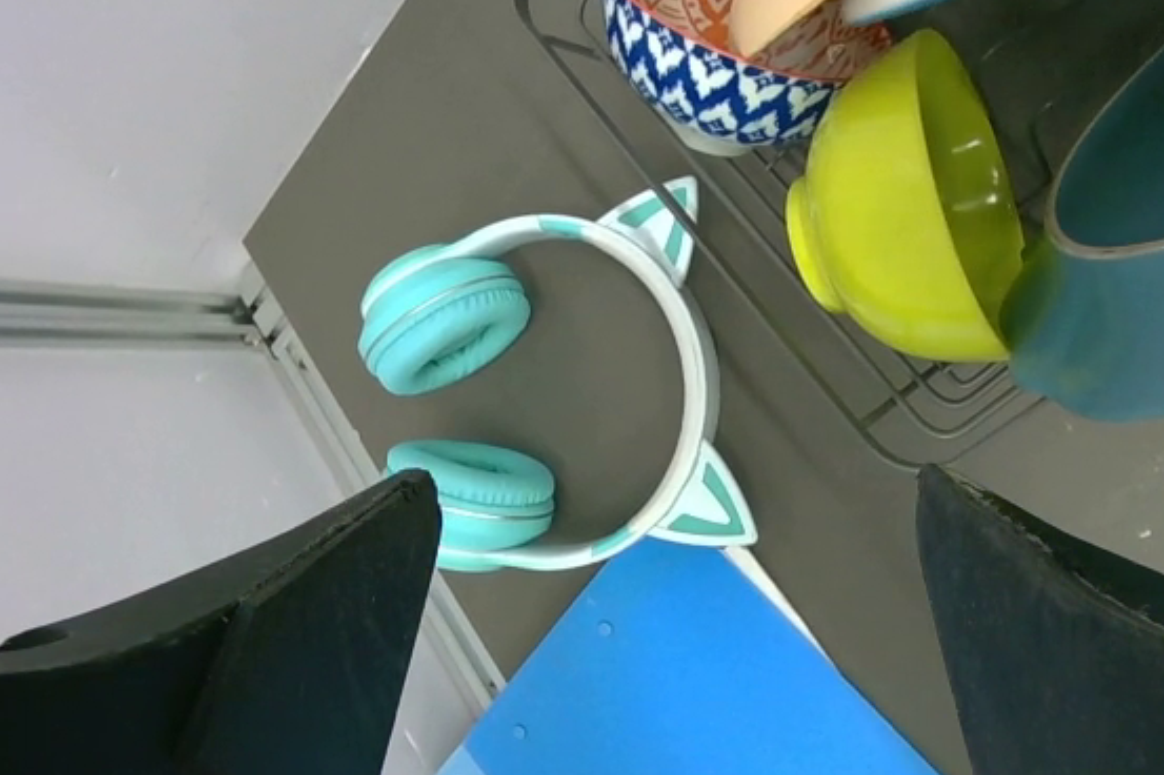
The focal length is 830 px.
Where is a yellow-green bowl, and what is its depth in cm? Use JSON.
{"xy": [910, 215], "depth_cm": 23.3}
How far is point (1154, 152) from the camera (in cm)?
24.6
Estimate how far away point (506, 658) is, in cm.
47.0
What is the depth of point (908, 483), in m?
0.363
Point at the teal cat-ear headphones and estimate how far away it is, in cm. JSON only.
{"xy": [495, 485], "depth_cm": 39.9}
